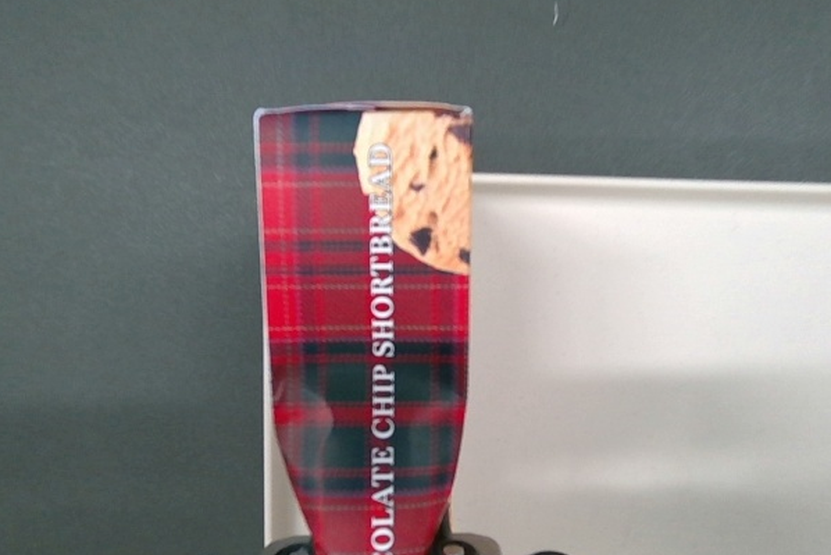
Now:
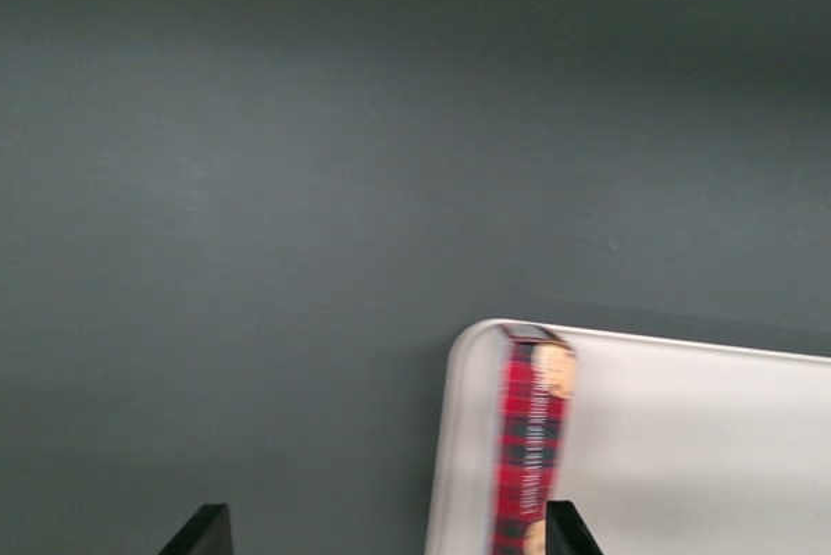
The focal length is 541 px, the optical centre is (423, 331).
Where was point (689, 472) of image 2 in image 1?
[767, 434]
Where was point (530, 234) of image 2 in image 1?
[446, 28]
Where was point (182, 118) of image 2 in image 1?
out of view
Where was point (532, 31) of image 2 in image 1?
out of view
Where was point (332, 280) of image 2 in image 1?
[107, 141]
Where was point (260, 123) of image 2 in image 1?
out of view
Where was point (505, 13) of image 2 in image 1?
out of view
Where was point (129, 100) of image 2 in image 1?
out of view
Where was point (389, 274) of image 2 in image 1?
[204, 123]
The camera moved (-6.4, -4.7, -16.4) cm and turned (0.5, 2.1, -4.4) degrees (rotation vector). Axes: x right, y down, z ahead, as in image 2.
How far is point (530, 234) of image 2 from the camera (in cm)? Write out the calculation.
Match in image 1: (446, 28)
Lens distortion: small
Without the rotation = (446, 28) rotated by (-0.5, -2.1, 4.4) degrees = (449, 37)
Shift in y = 37 - 234 = -197 px
Pixels from centre = 37 - 331 = -294 px
Depth = (focal length × move down - pixels from centre × move ahead) / shift = (541 × (-4.7) - (-294) × (-16.4)) / (-197) = (-2542.7 - 4821.6) / (-197) = -7364.3 / (-197) = 37.4 cm
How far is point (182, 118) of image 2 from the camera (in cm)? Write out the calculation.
Match in image 1: out of view, so can't triangulate
Depth by eye ≈ 35.8 cm
